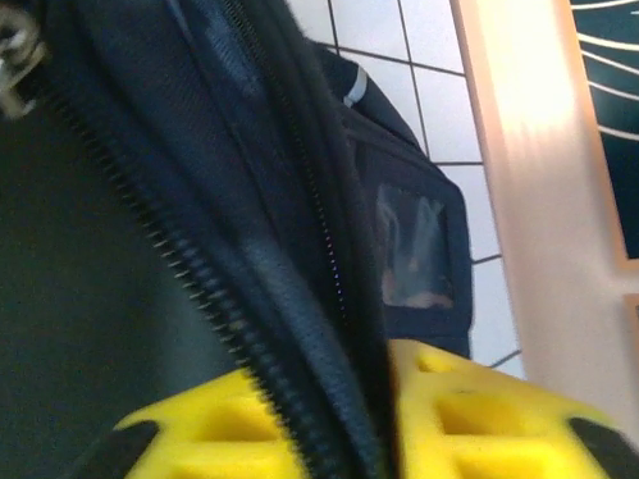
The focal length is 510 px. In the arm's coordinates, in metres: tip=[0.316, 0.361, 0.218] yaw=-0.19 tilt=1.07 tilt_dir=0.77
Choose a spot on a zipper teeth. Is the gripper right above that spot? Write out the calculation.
Zipper teeth: pixel (306, 438)
Going straight down, the gripper lands at: (71, 367)
Error right in the picture ≈ -0.028 m, ignoring height (the point only appears right of the landing spot because of the viewpoint)
Error up in the picture ≈ -0.007 m
Picture right, in the arm's axes = (cos(yaw), sin(yaw)) = (cos(-0.19), sin(-0.19)) = (0.982, -0.189)
Picture up, in the arm's axes = (-sin(yaw), cos(yaw)) = (0.189, 0.982)
Move = error right × picture right + error up × picture up = -0.028 × (0.982, -0.189) + (-0.007) × (0.189, 0.982) = (-0.029, -0.002) m
Goal = tip + move = (0.316, 0.361) + (-0.029, -0.002) = (0.287, 0.359) m
Distance to move = √((-0.029)² + (-0.002)²) = 0.029 m
Lined up (within 0.02 m)? 0.029 ≥ 0.02, so no
